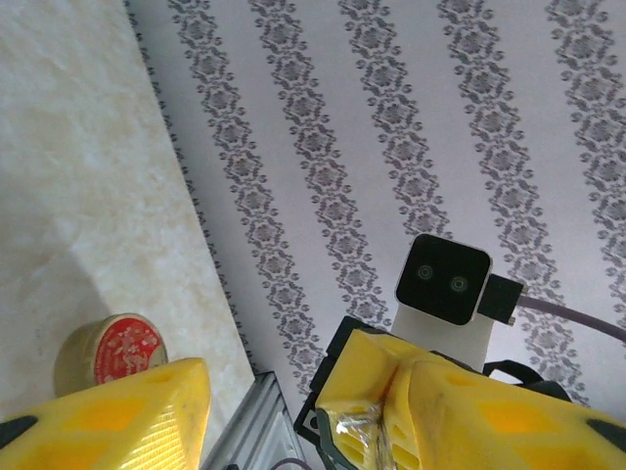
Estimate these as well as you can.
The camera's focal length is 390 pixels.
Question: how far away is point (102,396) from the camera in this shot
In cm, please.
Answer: 7.0 centimetres.

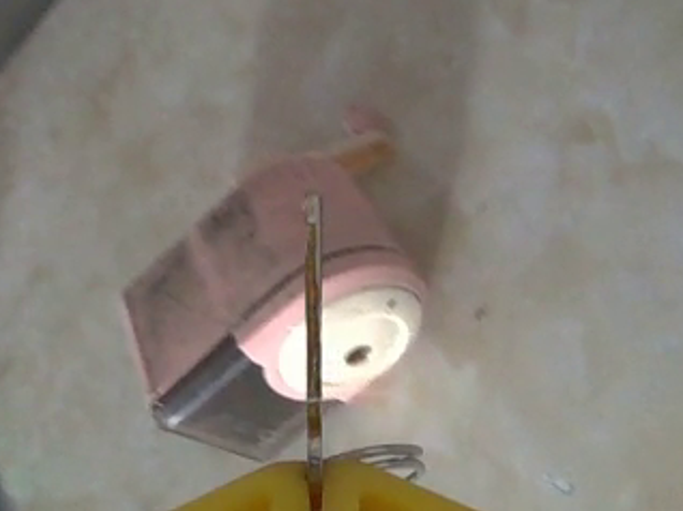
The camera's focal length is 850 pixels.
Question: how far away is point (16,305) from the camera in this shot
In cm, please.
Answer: 41.5 centimetres.

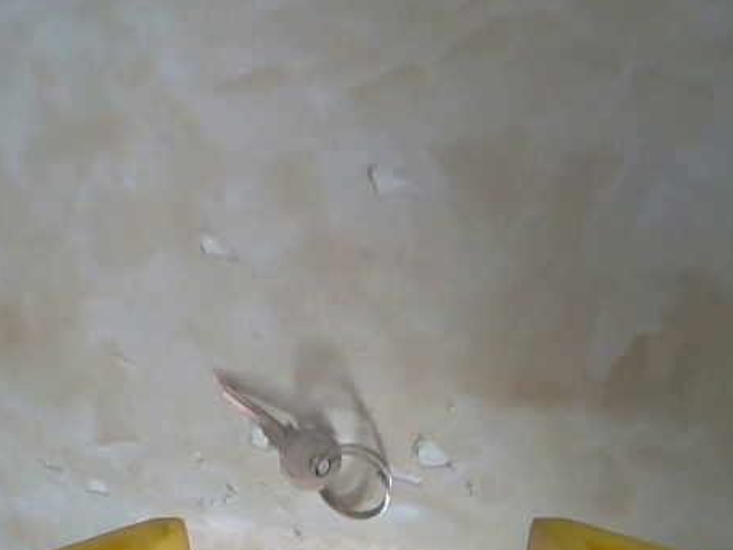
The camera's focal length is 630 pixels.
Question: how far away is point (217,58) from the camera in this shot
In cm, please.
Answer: 17.8 centimetres.

